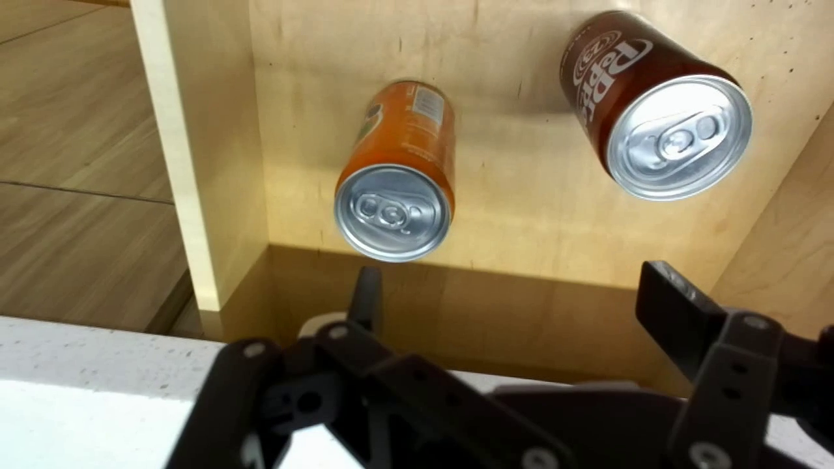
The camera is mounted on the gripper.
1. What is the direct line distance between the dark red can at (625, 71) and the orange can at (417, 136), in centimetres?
Approximately 9.2 cm.
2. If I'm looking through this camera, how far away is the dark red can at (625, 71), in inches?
Close to 7.7 in.
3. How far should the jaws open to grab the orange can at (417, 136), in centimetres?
Probably around 5.1 cm.
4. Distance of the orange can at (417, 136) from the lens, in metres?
0.223 m.
